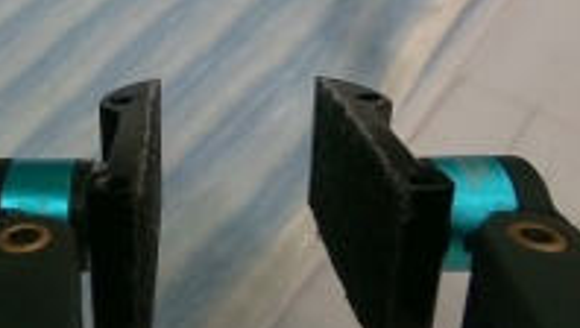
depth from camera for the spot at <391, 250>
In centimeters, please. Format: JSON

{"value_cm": 8.1}

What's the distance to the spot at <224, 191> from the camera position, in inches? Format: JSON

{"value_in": 6.0}

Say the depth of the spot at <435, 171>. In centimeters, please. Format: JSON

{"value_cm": 8.0}

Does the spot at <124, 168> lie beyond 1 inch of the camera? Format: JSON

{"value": true}

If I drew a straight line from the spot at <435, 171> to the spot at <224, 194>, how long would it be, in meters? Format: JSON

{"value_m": 0.079}

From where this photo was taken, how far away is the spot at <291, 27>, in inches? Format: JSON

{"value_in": 7.2}

